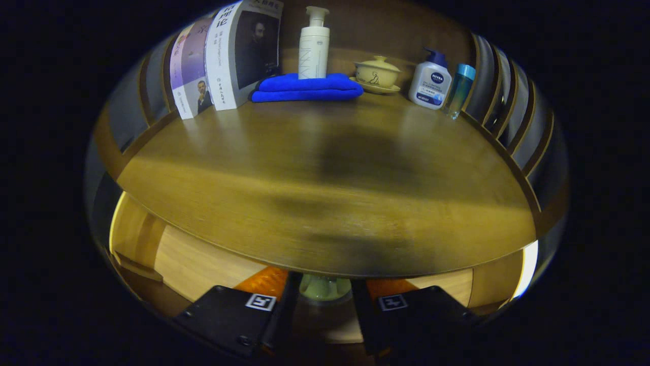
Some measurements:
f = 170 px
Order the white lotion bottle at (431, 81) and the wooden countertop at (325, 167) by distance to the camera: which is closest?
Closer: the wooden countertop
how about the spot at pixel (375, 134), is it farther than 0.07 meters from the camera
yep
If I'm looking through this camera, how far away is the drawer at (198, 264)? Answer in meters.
About 0.141 meters.
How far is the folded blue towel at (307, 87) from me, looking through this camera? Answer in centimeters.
15.8 centimeters.
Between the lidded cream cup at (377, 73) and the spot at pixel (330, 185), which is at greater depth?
The lidded cream cup at (377, 73) is the more distant one.
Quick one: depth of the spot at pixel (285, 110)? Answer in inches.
Looks like 6.0 inches.
